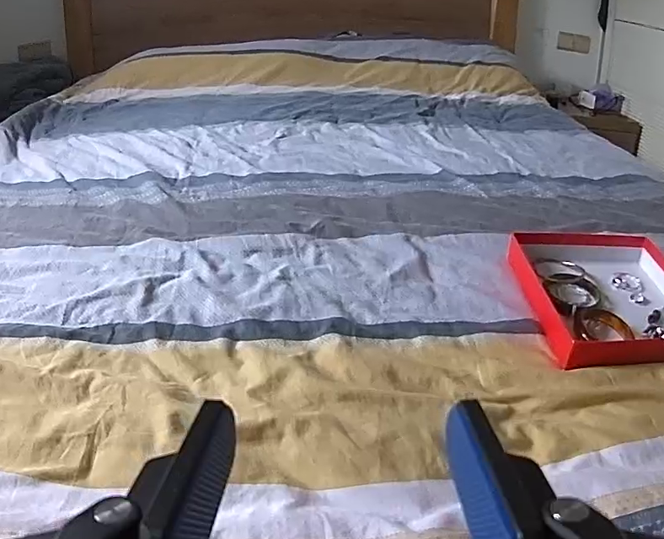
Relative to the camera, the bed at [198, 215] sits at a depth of 717 millimetres.
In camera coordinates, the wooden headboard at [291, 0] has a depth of 1806 millimetres.
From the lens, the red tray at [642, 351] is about 435 millimetres away.
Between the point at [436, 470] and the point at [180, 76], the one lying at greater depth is the point at [180, 76].
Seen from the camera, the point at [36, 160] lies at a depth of 959 millimetres.
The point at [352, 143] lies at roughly 1034 millimetres from the camera.
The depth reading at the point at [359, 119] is 1211 millimetres.
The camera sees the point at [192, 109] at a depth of 1275 millimetres.
